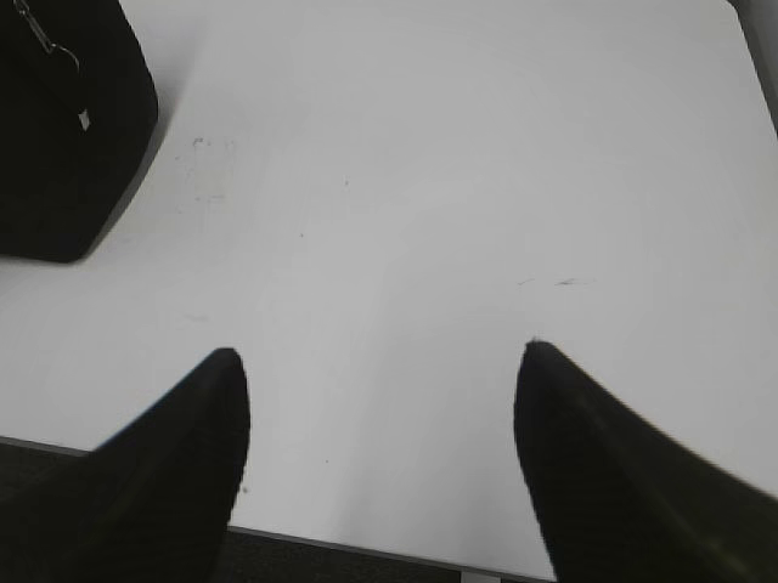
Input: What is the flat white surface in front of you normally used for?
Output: It is normally used for putting things on or working at.
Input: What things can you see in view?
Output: A white tabletop, a black bag-like object and two dark gripper fingers
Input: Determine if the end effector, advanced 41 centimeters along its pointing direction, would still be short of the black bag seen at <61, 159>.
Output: Nope
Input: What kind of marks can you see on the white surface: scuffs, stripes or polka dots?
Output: Scuffs
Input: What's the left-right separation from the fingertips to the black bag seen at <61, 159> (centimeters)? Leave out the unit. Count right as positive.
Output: -18.3
